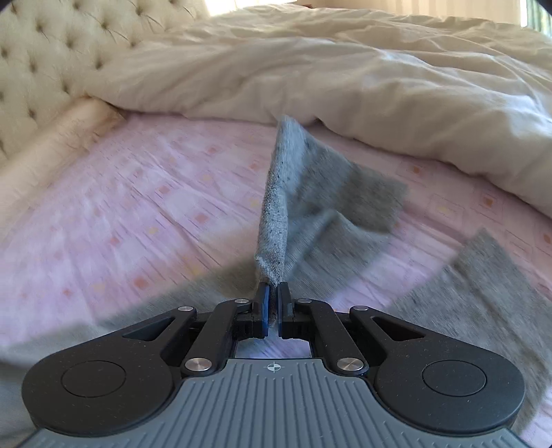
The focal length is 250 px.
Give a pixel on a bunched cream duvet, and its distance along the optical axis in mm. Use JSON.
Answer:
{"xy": [345, 75], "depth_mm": 240}

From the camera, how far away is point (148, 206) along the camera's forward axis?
0.26 metres

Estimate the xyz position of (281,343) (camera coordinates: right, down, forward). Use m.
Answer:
(0.004, 0.066, 0.140)

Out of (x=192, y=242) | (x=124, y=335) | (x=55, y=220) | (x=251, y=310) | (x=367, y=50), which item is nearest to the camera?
(x=124, y=335)

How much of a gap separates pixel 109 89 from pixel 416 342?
705 mm

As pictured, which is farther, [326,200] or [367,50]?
[367,50]

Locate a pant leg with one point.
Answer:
(276, 214)

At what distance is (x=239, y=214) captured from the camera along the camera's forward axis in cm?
22.8

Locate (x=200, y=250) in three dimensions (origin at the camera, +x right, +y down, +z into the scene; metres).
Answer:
(-0.062, 0.017, 0.209)

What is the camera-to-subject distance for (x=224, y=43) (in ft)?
1.70

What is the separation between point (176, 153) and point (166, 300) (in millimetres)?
231

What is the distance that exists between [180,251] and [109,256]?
0.09 m

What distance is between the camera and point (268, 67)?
0.32m

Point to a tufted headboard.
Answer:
[51, 51]

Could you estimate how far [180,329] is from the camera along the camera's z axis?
7.3 cm

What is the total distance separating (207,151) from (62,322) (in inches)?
10.55

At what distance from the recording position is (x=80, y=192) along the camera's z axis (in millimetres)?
338

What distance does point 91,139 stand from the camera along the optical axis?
1.615ft

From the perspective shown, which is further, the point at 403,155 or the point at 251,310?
the point at 403,155

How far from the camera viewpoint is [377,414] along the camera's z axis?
39mm
